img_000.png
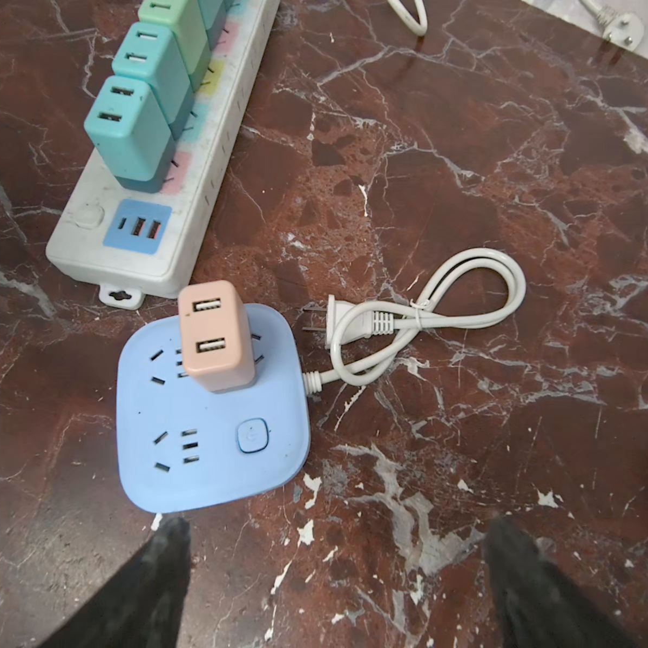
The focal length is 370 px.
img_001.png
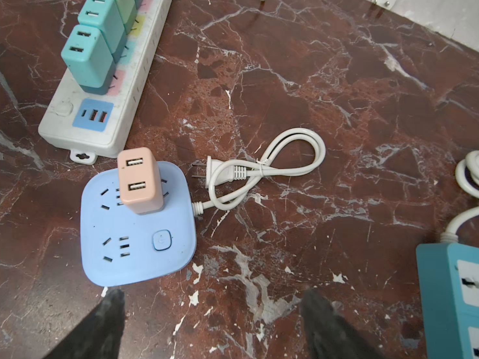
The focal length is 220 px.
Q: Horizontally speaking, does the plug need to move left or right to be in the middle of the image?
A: Right
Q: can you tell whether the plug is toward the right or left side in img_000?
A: Left
